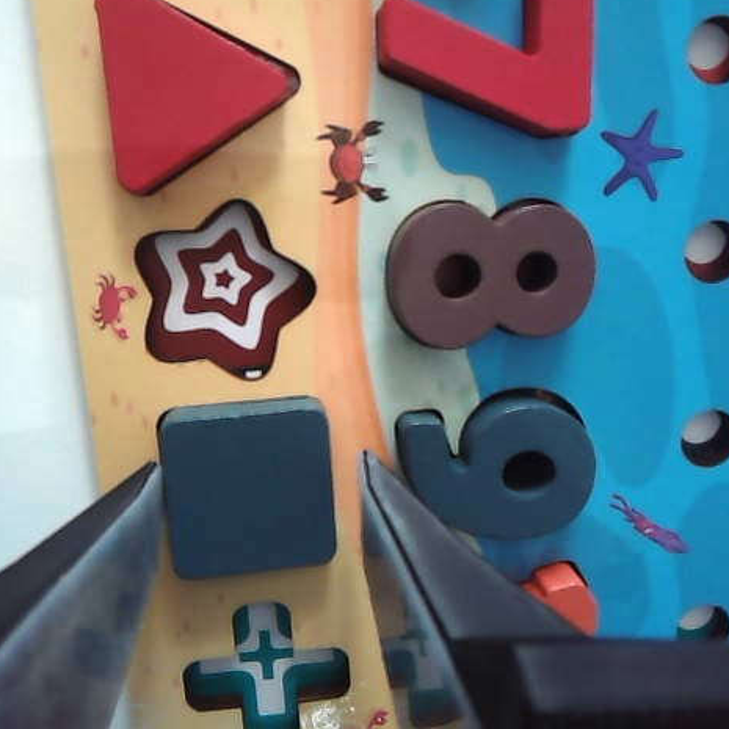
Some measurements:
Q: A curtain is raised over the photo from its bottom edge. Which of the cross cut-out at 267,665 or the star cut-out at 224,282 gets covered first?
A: The cross cut-out
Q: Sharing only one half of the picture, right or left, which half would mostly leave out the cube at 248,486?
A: Right
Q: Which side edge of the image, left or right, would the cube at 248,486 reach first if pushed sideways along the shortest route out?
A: Left
